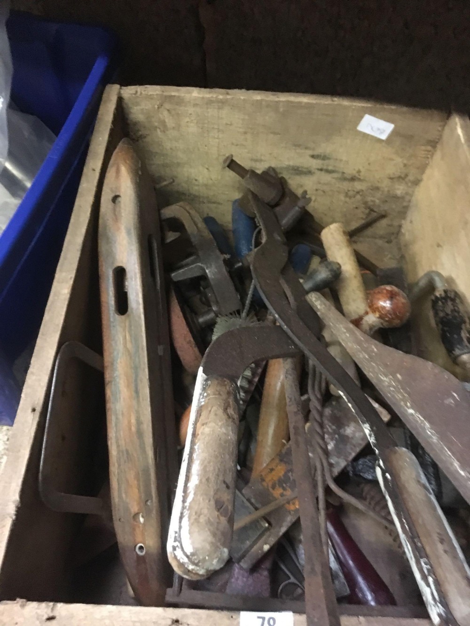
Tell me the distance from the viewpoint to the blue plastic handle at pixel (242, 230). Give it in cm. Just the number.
61.4
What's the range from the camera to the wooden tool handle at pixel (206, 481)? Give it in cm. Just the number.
33.2
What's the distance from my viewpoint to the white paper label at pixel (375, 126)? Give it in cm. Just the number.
58.0
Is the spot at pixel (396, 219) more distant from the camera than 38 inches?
no
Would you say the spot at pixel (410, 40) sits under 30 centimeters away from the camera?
no
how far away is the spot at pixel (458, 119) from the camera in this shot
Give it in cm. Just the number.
55.3
